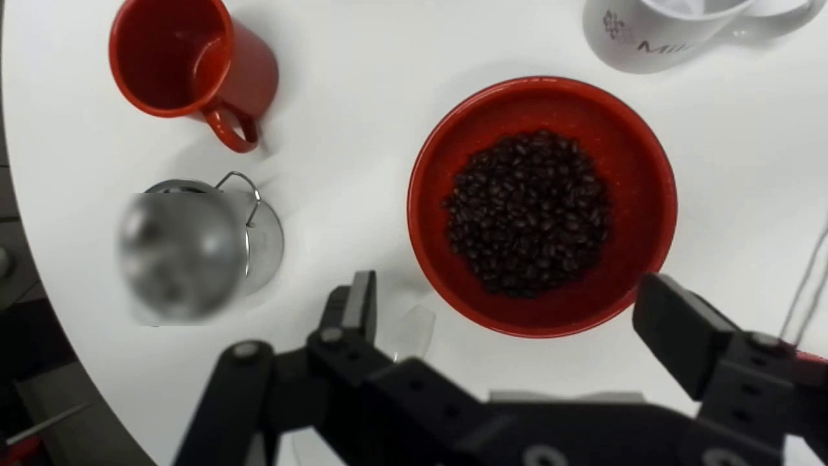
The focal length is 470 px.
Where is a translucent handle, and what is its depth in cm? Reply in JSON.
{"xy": [754, 28], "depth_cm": 31.0}
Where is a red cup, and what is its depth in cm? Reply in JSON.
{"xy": [191, 62], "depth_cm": 38.9}
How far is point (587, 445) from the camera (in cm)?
8.6
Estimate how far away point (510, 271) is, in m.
0.34
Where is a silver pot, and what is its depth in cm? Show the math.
Location: (202, 238)
Opposite edges: (167, 181), (229, 302)
Span in the image = sqrt((229 - 167)^2 + (302 - 181)^2) = 136 px
Physical span ≈ 9.4 cm
Distance = focal length * physical span / span in the image = 470 * 9.4 / 136 = 32.5 cm
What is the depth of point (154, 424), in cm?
41.8
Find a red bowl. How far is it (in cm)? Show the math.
Location: (527, 104)
Opposite edges: (457, 310), (623, 103)
Span in the image = sqrt((623 - 457)^2 + (310 - 103)^2) = 265 px
Physical span ≈ 16.3 cm
Distance = focal length * physical span / span in the image = 470 * 16.3 / 265 = 28.9 cm
